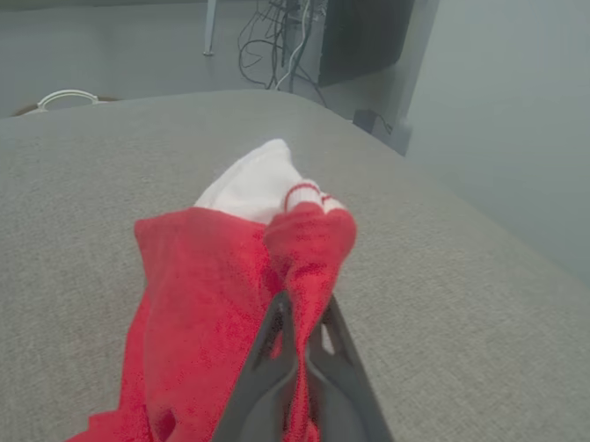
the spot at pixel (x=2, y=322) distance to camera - 23 centimetres
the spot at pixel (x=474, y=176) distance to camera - 72 centimetres
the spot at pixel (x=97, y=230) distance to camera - 29 centimetres
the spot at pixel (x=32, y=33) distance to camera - 176 centimetres
